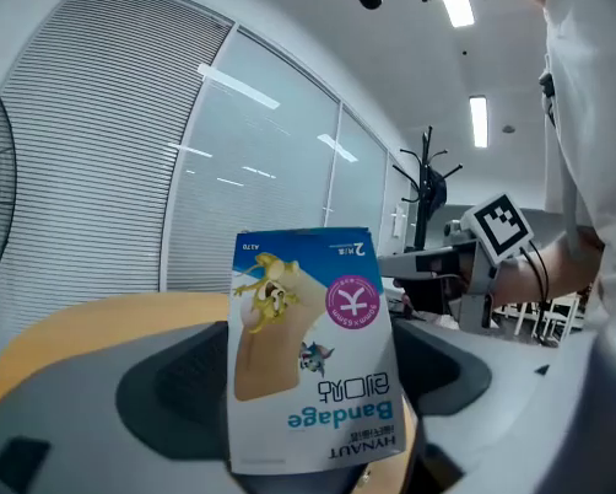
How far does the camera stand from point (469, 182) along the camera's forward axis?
2.952 meters

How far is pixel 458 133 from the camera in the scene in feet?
6.735

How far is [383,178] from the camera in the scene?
219.5 cm

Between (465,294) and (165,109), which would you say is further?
(165,109)

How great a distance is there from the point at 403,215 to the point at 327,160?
6.593 feet

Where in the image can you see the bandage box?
[312,345]

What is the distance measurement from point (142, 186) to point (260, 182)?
0.635m

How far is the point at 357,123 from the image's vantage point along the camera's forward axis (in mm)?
1668

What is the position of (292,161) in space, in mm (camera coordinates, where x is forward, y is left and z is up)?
(1203, 108, 593)

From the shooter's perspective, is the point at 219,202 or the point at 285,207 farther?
the point at 285,207

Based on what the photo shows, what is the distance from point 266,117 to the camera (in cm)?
99.8

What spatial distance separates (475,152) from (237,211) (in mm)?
3783

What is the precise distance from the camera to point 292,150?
1186mm

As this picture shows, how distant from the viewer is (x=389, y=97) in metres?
1.885

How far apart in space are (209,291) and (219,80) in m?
1.190

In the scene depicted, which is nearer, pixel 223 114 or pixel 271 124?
pixel 223 114

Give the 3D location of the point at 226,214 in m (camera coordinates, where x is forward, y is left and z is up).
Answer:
(0.957, 0.449, 0.175)

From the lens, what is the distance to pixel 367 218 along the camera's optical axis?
79.99 inches
